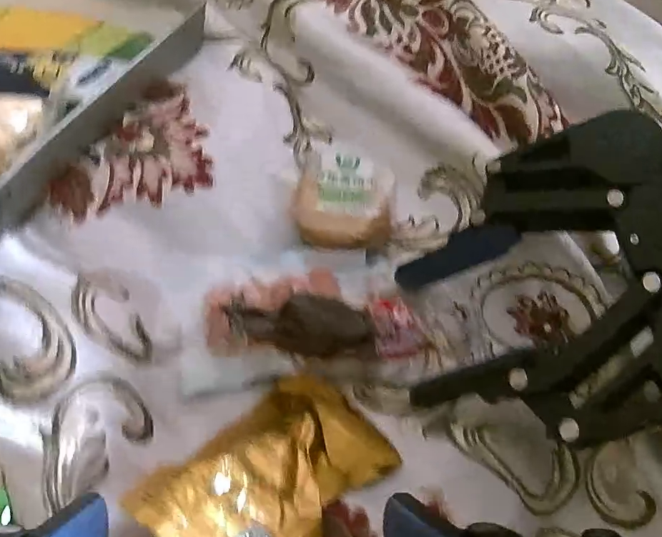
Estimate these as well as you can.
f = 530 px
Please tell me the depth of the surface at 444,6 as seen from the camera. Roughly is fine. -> About 0.30m.
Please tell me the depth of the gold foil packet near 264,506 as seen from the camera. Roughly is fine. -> About 0.15m.
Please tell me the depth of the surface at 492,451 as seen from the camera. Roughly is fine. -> About 0.19m.
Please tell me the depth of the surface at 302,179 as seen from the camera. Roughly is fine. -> About 0.26m.
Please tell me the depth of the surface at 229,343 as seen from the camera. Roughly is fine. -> About 0.22m.
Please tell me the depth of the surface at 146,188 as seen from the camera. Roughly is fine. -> About 0.24m.
